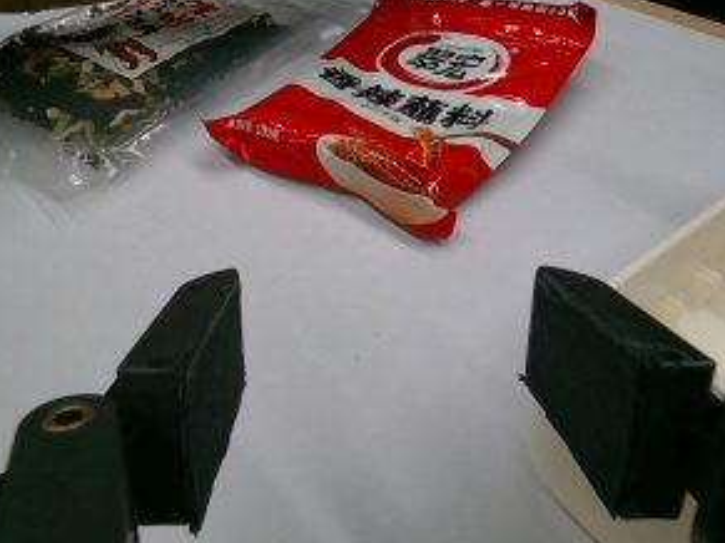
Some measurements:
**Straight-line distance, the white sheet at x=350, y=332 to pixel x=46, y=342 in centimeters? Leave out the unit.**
12.4

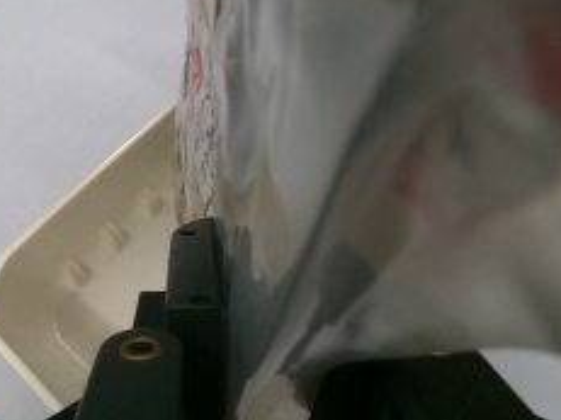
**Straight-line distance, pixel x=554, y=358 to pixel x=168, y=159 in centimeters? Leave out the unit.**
19.5

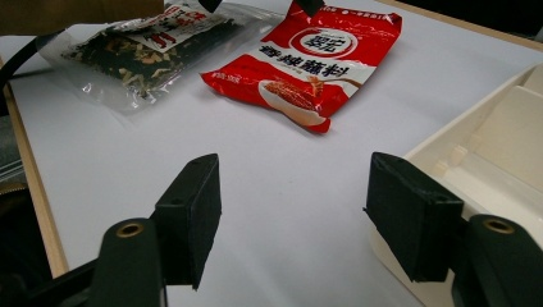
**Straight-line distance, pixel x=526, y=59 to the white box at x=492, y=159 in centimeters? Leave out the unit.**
20.2

